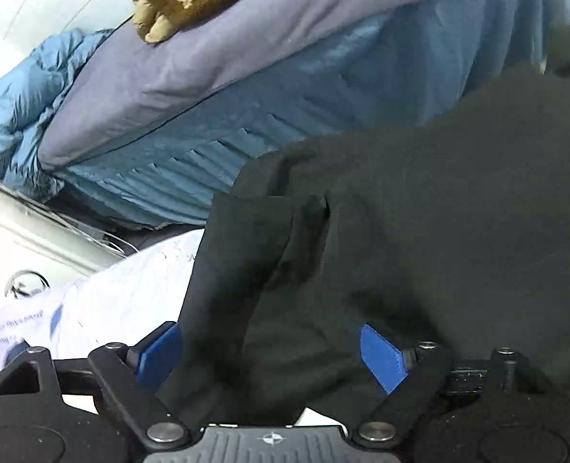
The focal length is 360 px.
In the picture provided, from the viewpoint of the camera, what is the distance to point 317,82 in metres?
0.623

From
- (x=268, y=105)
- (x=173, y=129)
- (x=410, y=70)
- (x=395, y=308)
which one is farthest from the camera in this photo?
(x=173, y=129)

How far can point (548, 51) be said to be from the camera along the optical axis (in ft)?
1.671

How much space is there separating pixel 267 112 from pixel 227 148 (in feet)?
0.697

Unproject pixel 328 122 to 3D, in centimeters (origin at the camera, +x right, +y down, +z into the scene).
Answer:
(9.3, -23.2, 74.3)

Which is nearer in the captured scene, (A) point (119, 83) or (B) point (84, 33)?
(A) point (119, 83)

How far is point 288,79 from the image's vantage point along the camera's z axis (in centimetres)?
62.9

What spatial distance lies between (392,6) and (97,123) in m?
0.844

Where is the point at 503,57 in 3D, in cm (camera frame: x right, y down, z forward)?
(40.5, -32.8, 52.6)

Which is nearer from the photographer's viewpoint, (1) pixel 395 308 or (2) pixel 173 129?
(1) pixel 395 308

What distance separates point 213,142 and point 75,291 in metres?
0.519

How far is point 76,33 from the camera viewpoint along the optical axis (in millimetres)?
1253

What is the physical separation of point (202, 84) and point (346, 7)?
1.152 ft

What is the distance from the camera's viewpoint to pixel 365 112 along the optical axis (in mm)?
683

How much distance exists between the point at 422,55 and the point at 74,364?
599 mm

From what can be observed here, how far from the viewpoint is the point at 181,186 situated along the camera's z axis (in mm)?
1169

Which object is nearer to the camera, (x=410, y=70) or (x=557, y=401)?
(x=557, y=401)

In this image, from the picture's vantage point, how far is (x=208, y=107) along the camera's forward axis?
0.759 metres

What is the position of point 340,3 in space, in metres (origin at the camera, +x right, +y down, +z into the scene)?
(0.083, -0.332, 0.449)

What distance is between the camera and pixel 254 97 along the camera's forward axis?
2.294 ft

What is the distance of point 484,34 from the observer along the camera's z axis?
477 millimetres

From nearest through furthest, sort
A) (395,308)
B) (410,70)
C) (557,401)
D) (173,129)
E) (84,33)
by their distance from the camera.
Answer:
(557,401) → (395,308) → (410,70) → (173,129) → (84,33)

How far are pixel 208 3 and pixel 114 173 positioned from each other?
0.735 m
